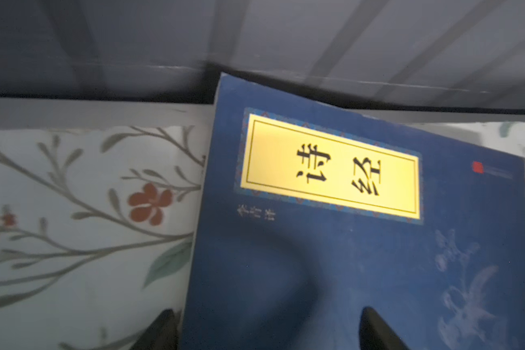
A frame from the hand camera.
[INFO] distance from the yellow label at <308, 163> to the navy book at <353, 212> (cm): 2.9
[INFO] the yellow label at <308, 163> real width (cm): 3.0
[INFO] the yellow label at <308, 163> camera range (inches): 4.7
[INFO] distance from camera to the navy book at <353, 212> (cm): 12.1
